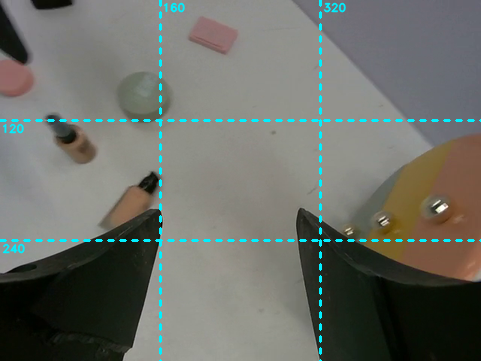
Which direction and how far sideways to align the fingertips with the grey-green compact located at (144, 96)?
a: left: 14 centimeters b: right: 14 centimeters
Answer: a
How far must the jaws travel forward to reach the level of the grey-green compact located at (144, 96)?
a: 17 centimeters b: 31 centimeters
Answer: b
